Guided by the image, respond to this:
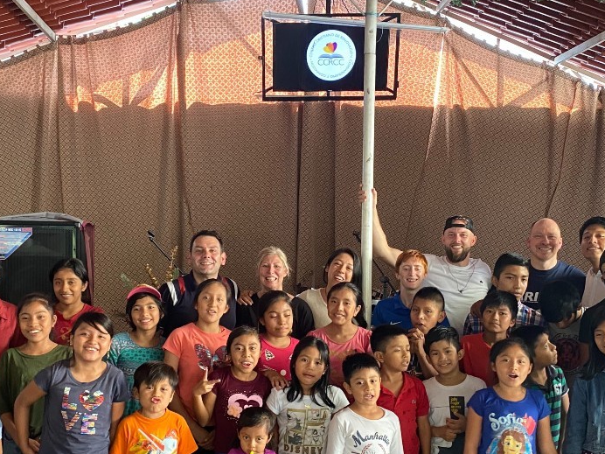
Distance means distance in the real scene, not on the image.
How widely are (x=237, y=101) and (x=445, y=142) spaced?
186 cm

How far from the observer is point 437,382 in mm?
3223

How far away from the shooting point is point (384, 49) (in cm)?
506

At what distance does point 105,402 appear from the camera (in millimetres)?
2805

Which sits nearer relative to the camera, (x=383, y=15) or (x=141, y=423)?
(x=141, y=423)

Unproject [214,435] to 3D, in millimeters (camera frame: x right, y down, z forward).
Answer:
(-353, 836, 3057)

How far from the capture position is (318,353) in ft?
9.68

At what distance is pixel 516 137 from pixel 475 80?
24.4 inches

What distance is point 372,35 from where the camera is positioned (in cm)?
423

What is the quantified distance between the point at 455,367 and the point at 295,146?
3.94 m

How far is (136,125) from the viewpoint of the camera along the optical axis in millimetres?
6898

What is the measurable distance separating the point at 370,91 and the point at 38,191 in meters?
3.80

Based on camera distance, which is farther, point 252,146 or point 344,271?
point 252,146

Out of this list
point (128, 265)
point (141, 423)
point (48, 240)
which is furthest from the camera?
point (128, 265)

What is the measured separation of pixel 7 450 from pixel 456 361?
6.10 ft

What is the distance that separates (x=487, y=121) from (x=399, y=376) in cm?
425

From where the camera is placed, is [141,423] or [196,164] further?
[196,164]

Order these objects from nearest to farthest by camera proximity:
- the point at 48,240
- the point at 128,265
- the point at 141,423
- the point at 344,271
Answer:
the point at 141,423 < the point at 344,271 < the point at 48,240 < the point at 128,265

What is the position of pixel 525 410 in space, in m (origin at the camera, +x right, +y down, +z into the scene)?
(0.85, 0.70, 2.93)

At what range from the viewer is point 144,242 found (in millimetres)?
6810

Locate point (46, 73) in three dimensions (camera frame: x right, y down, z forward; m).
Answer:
(-2.26, -1.34, 6.96)

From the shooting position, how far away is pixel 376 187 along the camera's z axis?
6.88m

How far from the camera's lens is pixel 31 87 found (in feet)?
22.8
